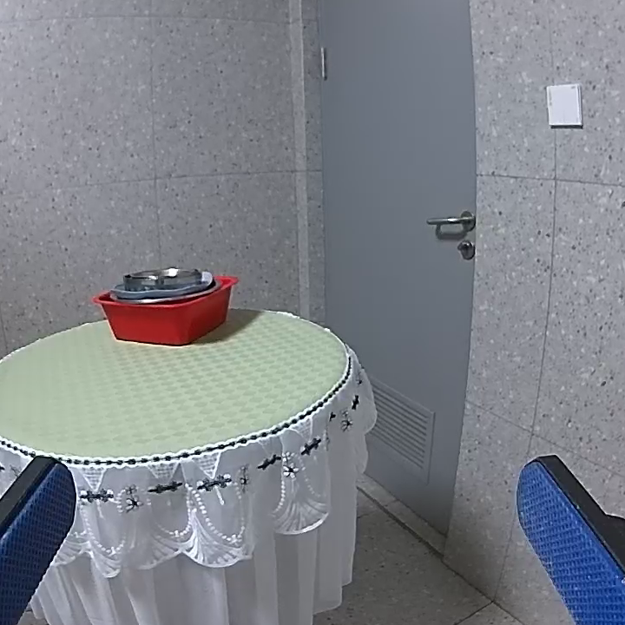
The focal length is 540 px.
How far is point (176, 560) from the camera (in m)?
0.575
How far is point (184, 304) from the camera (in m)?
0.865
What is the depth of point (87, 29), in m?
1.566
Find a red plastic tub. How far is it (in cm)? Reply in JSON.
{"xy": [161, 324], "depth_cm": 87.5}
